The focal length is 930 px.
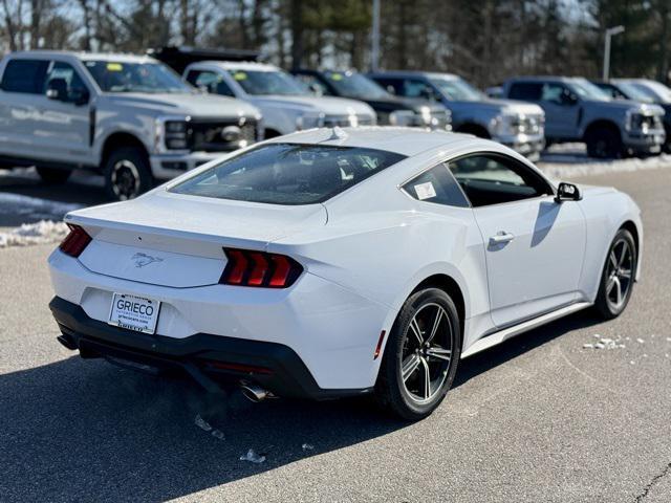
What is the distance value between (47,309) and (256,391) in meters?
3.22

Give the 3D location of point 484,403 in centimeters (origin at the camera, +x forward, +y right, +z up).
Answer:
(513, 83, -85)

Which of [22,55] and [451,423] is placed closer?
[451,423]

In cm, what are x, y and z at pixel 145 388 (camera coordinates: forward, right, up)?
(521, -107, -77)

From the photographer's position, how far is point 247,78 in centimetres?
1569

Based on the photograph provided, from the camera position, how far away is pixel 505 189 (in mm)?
6516

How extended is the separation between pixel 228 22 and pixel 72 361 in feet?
134

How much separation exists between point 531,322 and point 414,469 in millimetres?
1929

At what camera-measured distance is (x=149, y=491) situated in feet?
12.8

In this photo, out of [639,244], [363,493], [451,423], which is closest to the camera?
[363,493]

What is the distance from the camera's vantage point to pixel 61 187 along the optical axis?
47.8 ft

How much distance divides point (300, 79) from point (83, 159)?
7381 millimetres

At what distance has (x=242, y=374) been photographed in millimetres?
4137

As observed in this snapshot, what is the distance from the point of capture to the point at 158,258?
14.3ft

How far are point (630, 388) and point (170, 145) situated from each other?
7.65 m

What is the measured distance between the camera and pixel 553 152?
27.0 metres

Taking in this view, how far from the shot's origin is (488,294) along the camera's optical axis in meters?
5.30

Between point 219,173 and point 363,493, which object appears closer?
point 363,493

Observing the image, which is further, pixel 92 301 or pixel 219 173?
pixel 219 173

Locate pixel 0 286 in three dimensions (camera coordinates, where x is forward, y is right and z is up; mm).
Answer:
(7602, -2751, -288)

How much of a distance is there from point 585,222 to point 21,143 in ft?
31.0

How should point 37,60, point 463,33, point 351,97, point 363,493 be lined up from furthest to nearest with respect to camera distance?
point 463,33 > point 351,97 > point 37,60 > point 363,493

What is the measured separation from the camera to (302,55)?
50125 millimetres
